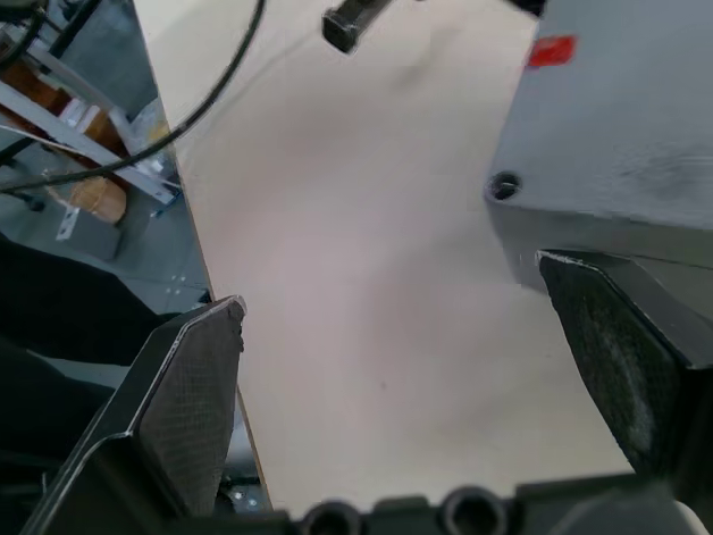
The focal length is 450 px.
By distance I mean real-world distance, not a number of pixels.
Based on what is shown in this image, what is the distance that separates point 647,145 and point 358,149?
128mm

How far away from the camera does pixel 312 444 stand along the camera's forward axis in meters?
0.151

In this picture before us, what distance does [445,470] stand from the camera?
132 millimetres

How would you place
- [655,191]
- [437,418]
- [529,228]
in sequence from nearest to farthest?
[655,191]
[529,228]
[437,418]

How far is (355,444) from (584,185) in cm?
10.4

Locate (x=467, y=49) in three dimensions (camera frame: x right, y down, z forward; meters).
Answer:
(0.050, -0.097, 0.196)

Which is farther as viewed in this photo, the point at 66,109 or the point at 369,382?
the point at 66,109

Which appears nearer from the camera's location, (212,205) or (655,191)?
(655,191)

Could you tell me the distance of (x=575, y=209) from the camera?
0.088m

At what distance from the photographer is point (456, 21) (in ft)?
0.674

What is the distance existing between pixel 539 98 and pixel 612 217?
0.121 feet

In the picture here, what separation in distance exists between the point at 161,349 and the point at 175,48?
290mm

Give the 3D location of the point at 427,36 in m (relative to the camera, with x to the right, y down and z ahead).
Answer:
(0.034, -0.109, 0.209)

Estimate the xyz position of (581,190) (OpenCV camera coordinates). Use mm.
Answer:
(46, -16, 89)

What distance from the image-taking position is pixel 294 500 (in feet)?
0.480

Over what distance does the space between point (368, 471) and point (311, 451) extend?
0.85 inches

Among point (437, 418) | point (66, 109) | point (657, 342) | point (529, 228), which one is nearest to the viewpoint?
point (657, 342)

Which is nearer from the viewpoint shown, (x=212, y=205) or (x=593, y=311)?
(x=593, y=311)

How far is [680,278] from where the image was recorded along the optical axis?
8.5cm

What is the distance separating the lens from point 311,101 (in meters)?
0.222

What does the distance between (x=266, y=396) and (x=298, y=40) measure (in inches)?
7.62

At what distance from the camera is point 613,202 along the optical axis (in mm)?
85

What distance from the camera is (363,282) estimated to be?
6.64 inches
